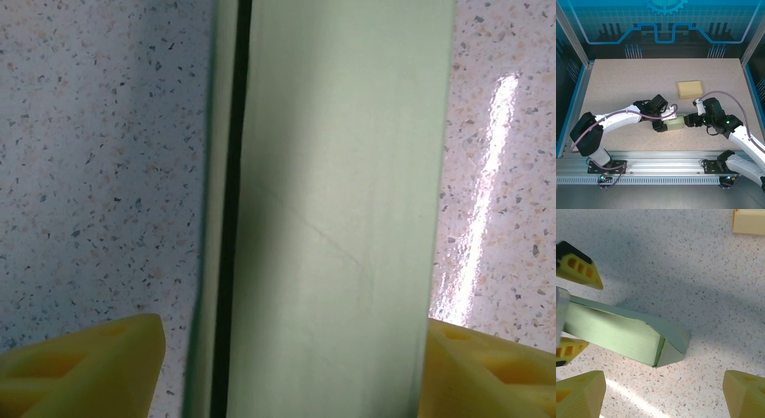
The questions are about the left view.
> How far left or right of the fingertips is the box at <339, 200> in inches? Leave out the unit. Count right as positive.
0.4
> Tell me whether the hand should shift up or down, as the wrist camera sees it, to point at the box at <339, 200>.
up
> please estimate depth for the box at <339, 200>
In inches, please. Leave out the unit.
2.5
